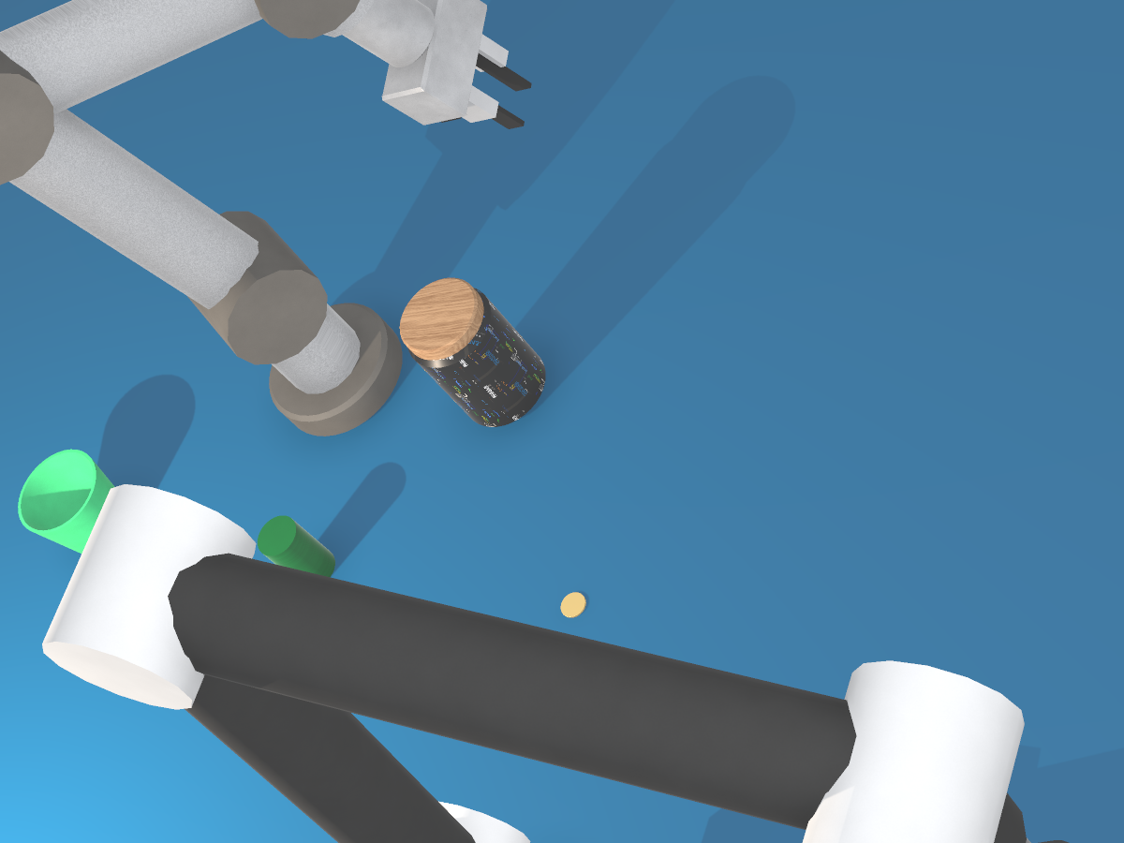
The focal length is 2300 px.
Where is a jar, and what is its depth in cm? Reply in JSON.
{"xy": [472, 352], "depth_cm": 190.3}
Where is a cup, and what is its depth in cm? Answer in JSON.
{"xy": [64, 498], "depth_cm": 213.7}
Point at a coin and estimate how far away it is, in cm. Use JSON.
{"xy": [573, 604], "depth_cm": 186.1}
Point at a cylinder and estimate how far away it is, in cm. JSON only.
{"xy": [294, 547], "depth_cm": 195.1}
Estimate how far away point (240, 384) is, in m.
2.164
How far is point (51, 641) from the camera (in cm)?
116.6
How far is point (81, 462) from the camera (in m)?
2.110
